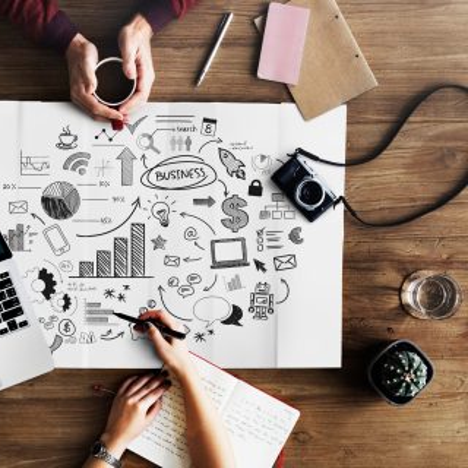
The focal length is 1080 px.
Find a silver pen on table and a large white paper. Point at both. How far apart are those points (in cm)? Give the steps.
Silver pen on table: pixel (217, 46), depth ~ 194.5 cm
Large white paper: pixel (164, 227), depth ~ 195.2 cm
Difference across the image ~ 34.1 cm
Depth difference = 195.2 - 194.5 = 0.7 cm
Distance = sqrt(difference across the image**2 + depth difference**2) = sqrt(34.1**2 + 0.7**2) = 34.1 cm
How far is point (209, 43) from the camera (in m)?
1.95
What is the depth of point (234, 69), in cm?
195.3
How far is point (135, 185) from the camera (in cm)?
195.2
